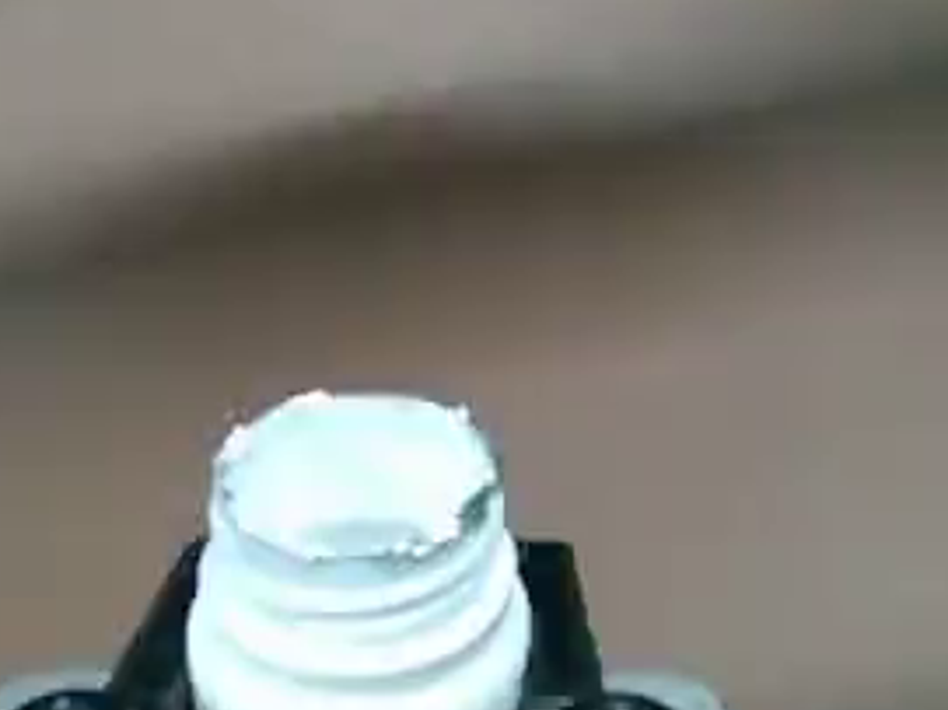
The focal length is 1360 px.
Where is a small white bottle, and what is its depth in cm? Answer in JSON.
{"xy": [358, 638], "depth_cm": 11.4}
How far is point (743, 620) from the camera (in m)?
0.229
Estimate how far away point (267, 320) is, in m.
0.337
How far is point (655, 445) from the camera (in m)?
0.272
